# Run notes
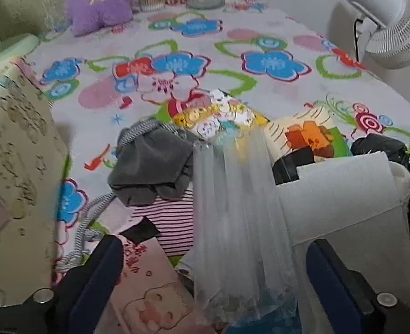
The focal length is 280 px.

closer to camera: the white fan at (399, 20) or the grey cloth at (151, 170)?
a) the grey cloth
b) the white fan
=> a)
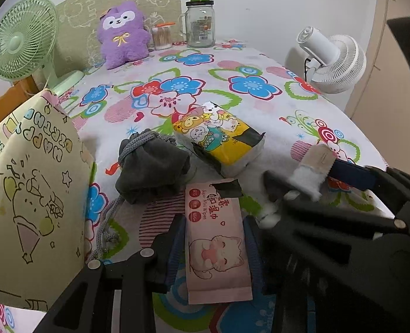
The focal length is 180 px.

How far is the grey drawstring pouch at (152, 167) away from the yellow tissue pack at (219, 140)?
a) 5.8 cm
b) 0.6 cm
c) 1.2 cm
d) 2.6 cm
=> a)
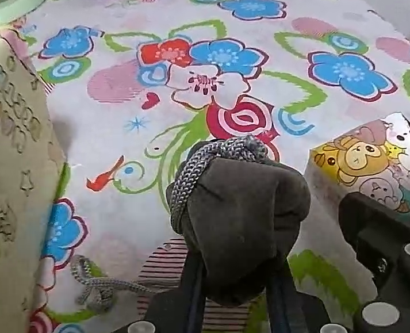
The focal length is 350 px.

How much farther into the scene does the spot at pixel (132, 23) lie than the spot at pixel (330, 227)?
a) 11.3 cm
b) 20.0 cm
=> b)
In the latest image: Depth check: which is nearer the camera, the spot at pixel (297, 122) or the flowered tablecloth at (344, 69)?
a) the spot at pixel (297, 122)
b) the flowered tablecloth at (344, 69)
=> a)
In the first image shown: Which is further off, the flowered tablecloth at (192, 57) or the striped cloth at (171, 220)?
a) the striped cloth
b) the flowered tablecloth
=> b)
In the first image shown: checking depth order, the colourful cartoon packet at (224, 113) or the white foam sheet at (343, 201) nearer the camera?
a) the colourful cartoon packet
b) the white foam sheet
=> b)
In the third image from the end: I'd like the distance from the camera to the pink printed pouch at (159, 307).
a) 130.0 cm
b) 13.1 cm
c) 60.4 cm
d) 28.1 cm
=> b)
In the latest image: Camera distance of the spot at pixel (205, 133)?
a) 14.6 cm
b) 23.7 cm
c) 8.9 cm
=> b)
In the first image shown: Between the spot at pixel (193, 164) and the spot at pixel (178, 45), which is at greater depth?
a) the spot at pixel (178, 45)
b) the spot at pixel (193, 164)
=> a)
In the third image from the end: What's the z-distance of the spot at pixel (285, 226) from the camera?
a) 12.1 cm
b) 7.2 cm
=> a)
